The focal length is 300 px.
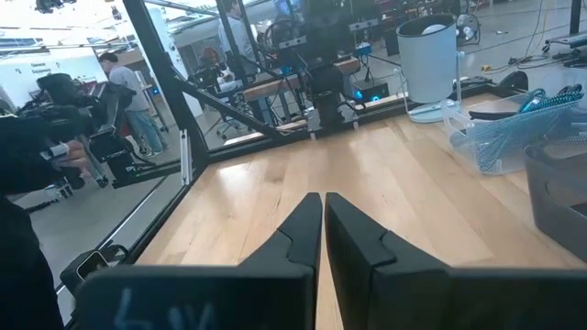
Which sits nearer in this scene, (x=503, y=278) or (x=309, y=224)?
(x=503, y=278)

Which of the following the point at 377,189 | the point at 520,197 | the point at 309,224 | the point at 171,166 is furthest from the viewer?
the point at 171,166

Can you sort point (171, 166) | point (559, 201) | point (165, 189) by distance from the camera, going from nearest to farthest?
point (559, 201)
point (165, 189)
point (171, 166)

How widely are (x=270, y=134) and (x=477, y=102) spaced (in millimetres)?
485

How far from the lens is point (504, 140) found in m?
0.390

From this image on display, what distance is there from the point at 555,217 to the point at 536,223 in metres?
0.034

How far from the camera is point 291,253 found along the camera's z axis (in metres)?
0.065

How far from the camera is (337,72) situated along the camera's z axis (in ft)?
2.279

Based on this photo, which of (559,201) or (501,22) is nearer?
(559,201)

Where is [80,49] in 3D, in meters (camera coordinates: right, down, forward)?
(-2.444, -1.341, 3.411)

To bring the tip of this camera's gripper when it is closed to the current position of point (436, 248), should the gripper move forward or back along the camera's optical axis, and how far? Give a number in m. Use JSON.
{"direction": "forward", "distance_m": 0.205}

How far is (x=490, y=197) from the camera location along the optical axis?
1.190 ft

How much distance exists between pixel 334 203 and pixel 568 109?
0.435m

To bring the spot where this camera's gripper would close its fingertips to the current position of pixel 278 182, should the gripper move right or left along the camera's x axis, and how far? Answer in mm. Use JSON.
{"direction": "left", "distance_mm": 38}

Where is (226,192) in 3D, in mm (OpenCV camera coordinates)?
(-135, 55, 607)

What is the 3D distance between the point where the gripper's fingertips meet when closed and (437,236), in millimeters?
272

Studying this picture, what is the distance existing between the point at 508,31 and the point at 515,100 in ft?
13.198

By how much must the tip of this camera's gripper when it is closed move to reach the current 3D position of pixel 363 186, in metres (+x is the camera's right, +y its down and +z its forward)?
(0.101, 0.014, 0.364)

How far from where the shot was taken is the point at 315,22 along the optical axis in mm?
519

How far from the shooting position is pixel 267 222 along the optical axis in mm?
458

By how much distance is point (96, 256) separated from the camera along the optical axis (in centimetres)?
43.2

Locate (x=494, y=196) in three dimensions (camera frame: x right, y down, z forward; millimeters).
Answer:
(246, 38, 362)

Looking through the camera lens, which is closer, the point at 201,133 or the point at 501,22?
the point at 201,133

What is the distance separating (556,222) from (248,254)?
0.333 m

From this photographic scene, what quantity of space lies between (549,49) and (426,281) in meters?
4.216

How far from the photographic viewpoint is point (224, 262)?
1.304ft

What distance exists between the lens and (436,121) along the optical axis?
0.627 m
